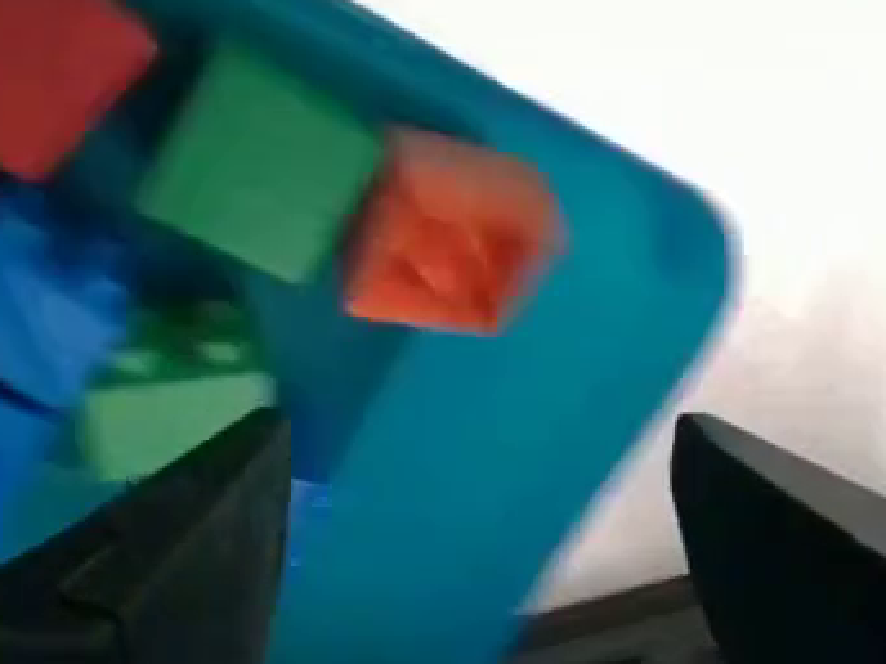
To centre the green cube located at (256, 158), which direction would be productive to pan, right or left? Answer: Left.
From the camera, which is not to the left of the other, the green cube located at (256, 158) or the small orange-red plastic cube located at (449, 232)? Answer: The small orange-red plastic cube.
